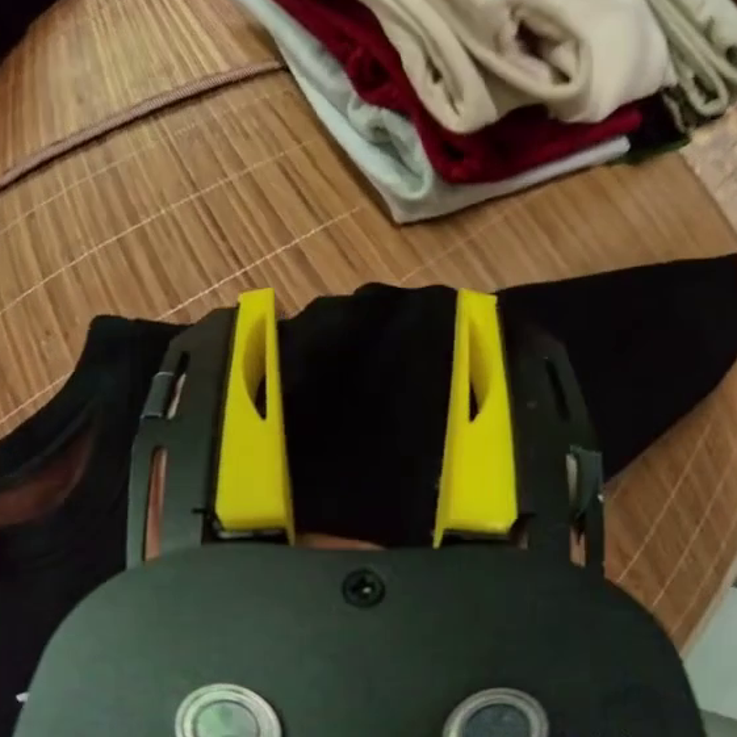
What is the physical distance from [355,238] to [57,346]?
0.224 metres

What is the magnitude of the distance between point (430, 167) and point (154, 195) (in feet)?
0.643

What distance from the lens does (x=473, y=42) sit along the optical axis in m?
0.107

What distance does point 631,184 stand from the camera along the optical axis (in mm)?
342

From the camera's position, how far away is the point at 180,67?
22.9cm

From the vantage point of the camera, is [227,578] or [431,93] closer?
[227,578]

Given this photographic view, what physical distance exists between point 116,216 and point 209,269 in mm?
87

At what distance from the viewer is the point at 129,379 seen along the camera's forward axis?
19.4 centimetres

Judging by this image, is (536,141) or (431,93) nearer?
(431,93)

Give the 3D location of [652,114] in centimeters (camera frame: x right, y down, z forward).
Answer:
(31.2, -25.4, 26.5)

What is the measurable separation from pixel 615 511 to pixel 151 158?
1.549 ft

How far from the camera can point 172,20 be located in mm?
232

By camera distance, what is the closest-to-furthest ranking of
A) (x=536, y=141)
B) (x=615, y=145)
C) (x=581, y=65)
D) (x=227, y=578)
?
1. (x=227, y=578)
2. (x=581, y=65)
3. (x=536, y=141)
4. (x=615, y=145)

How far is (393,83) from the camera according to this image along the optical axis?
7.03 inches

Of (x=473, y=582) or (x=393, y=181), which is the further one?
(x=393, y=181)

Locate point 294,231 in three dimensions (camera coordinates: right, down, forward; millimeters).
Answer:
(-52, -94, 243)

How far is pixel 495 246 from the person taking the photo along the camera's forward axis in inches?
11.03

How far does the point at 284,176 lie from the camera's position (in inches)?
9.62

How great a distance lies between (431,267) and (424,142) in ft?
0.311

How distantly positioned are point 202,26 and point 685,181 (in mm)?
660

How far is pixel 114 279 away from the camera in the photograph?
21.1cm

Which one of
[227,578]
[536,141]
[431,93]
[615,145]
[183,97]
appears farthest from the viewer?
[615,145]

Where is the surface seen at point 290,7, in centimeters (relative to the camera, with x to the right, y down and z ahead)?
(-6.1, -27.8, 19.5)
